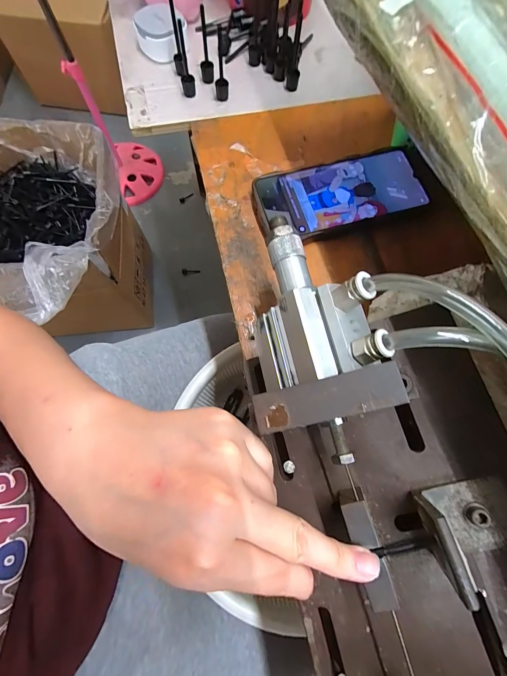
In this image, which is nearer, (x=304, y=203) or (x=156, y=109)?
(x=304, y=203)

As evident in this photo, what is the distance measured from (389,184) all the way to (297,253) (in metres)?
0.17

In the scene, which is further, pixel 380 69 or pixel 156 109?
pixel 156 109

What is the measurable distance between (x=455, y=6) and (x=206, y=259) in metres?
0.95

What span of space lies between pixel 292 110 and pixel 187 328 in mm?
316

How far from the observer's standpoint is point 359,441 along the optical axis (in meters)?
0.20

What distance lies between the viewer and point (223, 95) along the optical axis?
0.33 meters

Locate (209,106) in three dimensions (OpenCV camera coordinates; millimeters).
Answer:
(-50, -259, 335)

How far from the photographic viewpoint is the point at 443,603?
16.7 cm

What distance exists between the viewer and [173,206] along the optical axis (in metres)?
1.14

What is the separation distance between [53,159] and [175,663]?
957 mm

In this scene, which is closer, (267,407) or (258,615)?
(267,407)

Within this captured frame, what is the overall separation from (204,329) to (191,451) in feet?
1.17

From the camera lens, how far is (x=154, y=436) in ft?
0.45

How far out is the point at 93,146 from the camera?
0.69m

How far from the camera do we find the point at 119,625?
29.3 cm

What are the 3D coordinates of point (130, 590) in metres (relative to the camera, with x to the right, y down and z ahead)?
(-0.128, 0.263, 0.312)

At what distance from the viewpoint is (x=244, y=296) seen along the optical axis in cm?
26.5

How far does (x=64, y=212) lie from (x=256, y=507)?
0.82 metres

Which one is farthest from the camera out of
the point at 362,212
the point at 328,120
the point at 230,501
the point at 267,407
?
the point at 328,120

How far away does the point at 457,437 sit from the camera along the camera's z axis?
19.3 cm

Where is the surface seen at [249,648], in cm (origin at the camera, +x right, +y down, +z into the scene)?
(-0.4, 35.6, 34.3)

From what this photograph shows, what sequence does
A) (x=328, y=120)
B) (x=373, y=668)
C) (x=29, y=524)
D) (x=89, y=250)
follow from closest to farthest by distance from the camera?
1. (x=373, y=668)
2. (x=29, y=524)
3. (x=328, y=120)
4. (x=89, y=250)
